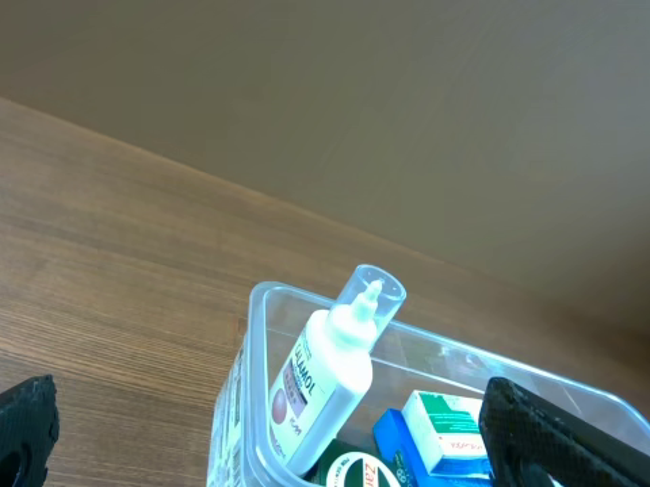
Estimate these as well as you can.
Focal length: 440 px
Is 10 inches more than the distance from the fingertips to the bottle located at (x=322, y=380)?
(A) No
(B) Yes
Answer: (B)
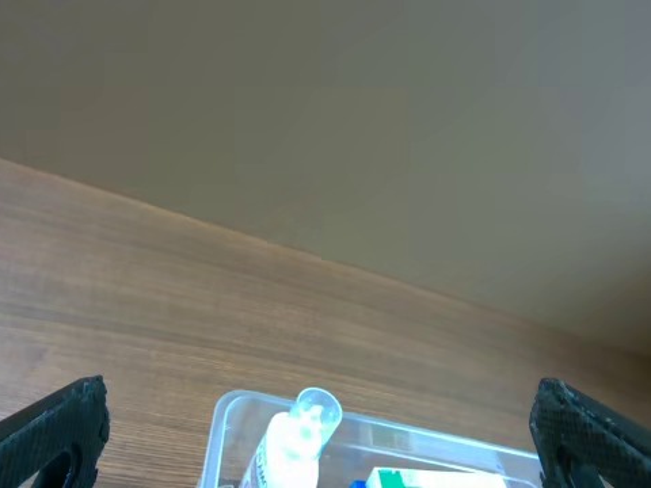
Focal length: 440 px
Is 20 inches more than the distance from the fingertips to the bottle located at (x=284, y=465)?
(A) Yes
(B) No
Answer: (A)
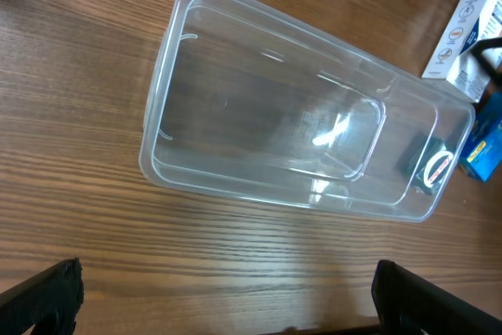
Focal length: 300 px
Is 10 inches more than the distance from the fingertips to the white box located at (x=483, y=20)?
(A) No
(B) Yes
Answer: (A)
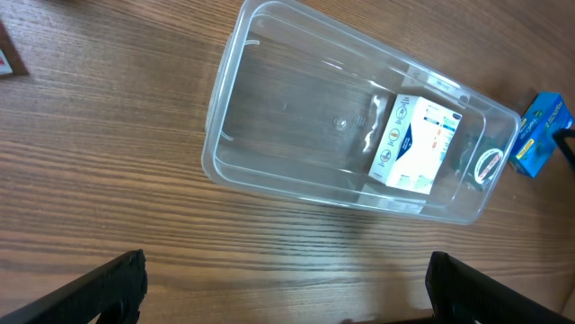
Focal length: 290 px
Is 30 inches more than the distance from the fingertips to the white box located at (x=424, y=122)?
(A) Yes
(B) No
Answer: (A)
